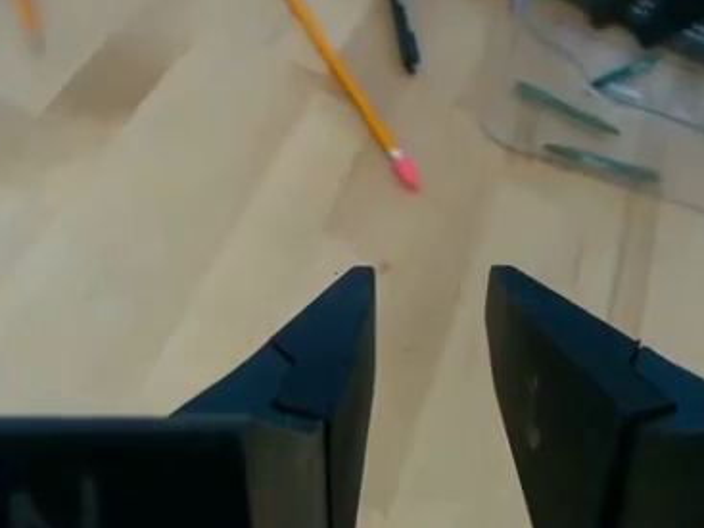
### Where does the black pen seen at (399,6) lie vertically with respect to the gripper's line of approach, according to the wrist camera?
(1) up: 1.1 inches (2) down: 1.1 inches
1

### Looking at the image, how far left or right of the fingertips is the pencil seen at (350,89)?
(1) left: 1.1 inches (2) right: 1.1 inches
1

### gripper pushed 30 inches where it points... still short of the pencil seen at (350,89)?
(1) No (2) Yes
1

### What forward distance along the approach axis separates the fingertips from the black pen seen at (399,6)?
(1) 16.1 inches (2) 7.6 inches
1

